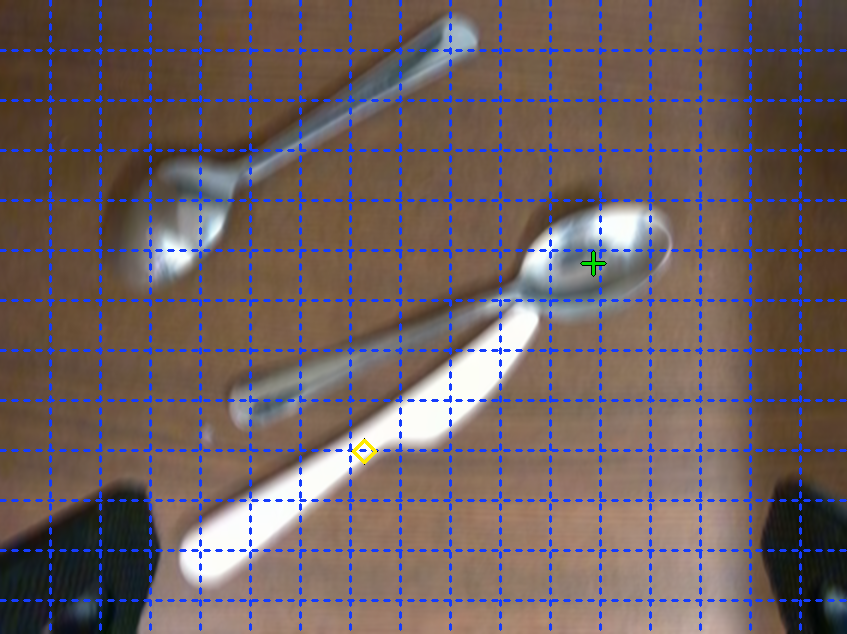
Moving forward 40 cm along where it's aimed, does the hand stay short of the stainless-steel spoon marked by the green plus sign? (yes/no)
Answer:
No.
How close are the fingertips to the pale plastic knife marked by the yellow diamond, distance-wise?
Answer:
Measured from the fingertips, the pale plastic knife marked by the yellow diamond is 18.1 cm away.
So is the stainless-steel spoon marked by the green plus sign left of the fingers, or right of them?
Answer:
From the hand's current position, the stainless-steel spoon marked by the green plus sign is to the right.
